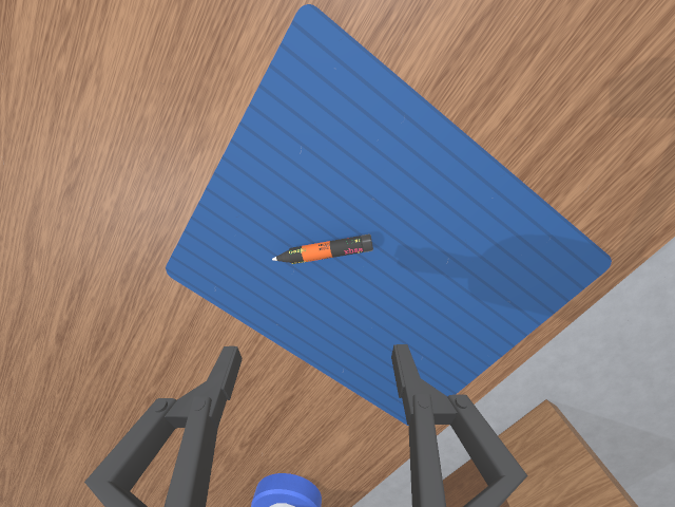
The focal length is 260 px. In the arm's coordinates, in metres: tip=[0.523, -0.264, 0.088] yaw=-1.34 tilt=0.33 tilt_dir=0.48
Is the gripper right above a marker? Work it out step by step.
Marker: pixel (327, 249)
Going straight down, the gripper lands at: (335, 264)
Gap right in the picture ≈ -0.005 m
Gap up in the picture ≈ 0.018 m
Picture right, in the arm's axes = (cos(yaw), sin(yaw)) = (cos(-1.34), sin(-1.34)) = (0.229, -0.973)
Picture up, in the arm's axes = (-sin(yaw), cos(yaw)) = (0.973, 0.229)
Move = gap right · picture right + gap up · picture up = -0.005 · (0.229, -0.973) + 0.018 · (0.973, 0.229) = (0.016, 0.009) m
Target = tip + move = (0.523, -0.264) + (0.016, 0.009) = (0.539, -0.255) m
Length of the move = √(0.016² + 0.009²) = 0.018 m
Lined up (within 0.02 m)? 0.018 < 0.02, so yes
